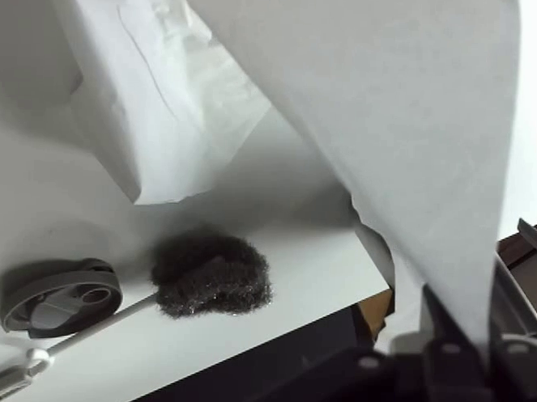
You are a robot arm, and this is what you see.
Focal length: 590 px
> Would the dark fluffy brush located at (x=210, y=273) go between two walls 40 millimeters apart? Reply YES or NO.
NO
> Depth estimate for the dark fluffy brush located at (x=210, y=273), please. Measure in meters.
0.474 meters
